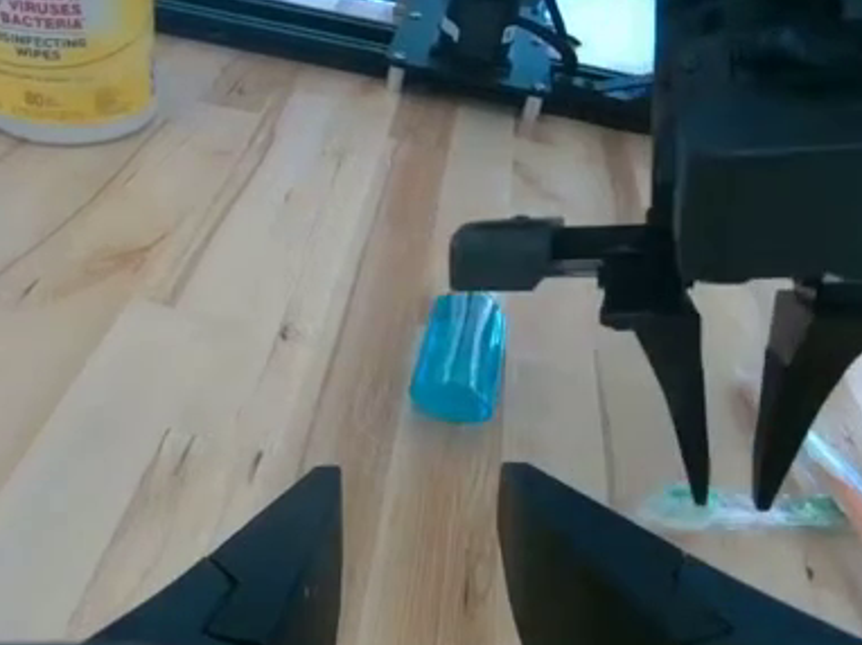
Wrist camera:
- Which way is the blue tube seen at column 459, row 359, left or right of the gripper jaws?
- To line up with the blue tube seen at column 459, row 359, the gripper must shift right.
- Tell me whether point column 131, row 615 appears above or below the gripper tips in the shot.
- Point column 131, row 615 appears below the gripper tips in the shot.
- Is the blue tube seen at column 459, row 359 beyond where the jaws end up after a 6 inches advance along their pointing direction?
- yes
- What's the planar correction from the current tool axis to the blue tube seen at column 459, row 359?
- To center the blue tube seen at column 459, row 359 on the tool axis, the gripper moves 1.2 inches to the right and 1.9 inches down.
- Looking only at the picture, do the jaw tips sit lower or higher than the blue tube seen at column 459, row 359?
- The jaw tips are lower in the picture.
